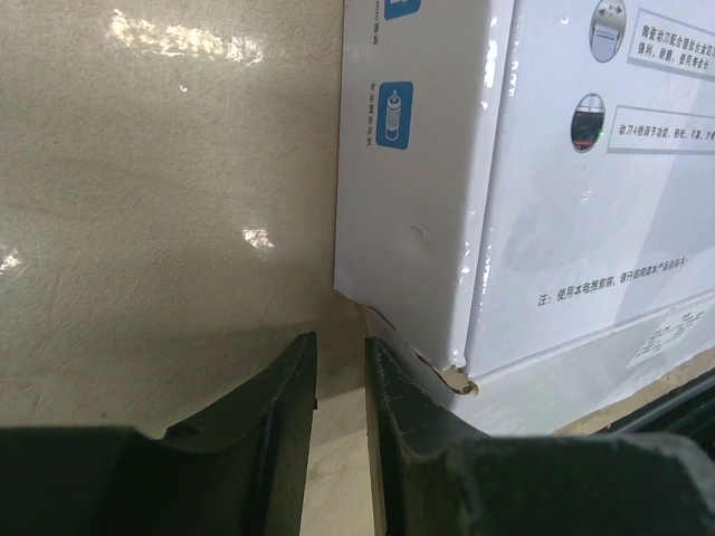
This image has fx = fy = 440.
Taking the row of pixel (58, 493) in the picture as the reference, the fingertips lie above it.
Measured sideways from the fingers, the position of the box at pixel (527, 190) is 4.7cm to the right.
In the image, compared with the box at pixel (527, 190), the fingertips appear lower.
